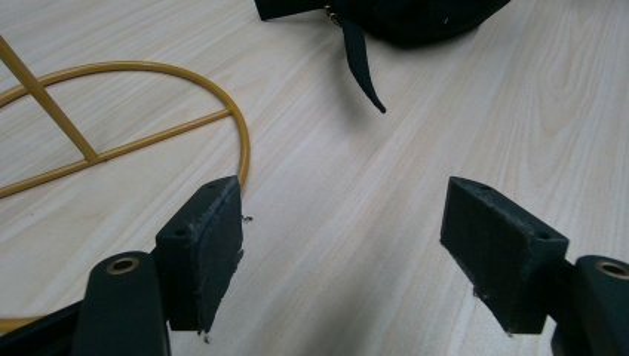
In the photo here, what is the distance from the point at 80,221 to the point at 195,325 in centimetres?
11.1

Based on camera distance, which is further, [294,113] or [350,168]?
[294,113]

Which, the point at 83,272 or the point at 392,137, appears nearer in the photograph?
the point at 83,272

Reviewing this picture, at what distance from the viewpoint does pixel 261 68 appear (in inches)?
8.46

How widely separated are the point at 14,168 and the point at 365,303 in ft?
0.603

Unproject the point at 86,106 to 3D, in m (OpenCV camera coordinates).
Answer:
(-0.134, -0.043, 0.188)

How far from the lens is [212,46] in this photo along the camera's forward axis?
0.226 m

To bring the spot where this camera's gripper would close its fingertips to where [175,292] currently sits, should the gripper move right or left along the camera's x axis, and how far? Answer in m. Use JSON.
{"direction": "left", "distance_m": 0.040}

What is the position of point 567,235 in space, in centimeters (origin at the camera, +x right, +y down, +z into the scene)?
(12.3, 2.8, 15.5)

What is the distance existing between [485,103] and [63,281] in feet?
0.803

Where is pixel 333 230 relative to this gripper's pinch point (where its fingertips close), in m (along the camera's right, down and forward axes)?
(-0.001, 0.017, 0.037)

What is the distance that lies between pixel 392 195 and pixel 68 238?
0.497ft

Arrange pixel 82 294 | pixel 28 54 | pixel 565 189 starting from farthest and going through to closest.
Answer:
1. pixel 28 54
2. pixel 565 189
3. pixel 82 294

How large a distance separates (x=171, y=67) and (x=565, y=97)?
0.859 ft

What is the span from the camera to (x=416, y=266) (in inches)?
5.63

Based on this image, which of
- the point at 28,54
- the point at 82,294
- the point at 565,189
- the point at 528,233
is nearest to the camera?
the point at 528,233

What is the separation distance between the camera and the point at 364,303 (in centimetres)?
13.3

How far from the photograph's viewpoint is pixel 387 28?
226mm

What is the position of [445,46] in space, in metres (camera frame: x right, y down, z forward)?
(0.098, -0.099, 0.240)

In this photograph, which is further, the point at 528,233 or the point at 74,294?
the point at 74,294

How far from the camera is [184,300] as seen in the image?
0.229ft

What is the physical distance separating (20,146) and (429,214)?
0.707 ft

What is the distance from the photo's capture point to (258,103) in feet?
0.643

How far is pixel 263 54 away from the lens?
8.81 inches

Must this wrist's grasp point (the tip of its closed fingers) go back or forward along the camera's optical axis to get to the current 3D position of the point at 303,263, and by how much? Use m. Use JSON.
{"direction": "forward", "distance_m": 0.028}

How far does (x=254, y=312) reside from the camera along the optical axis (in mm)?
129

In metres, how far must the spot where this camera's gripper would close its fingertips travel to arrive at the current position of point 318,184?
0.052
